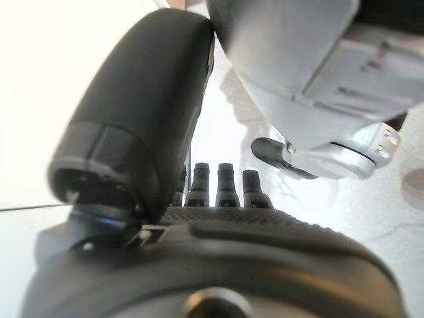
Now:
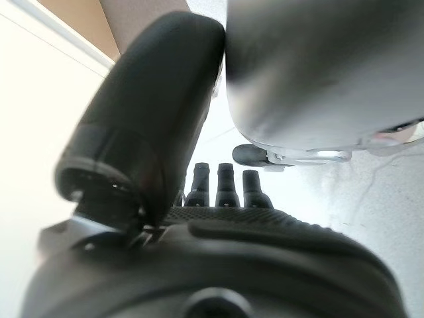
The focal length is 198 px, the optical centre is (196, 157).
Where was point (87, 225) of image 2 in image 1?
moved
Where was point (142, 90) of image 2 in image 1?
moved
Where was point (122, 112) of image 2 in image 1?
moved
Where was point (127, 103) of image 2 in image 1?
moved
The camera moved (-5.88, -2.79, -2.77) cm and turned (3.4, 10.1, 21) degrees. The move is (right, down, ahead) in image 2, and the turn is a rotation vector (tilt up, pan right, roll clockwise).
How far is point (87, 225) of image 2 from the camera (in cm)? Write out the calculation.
Same point in image 1: it moved, so can't triangulate
Depth by eye ≈ 5.5 cm
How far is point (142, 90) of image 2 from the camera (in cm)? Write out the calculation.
Same point in image 1: it moved, so can't triangulate
Depth by eye ≈ 5.7 cm
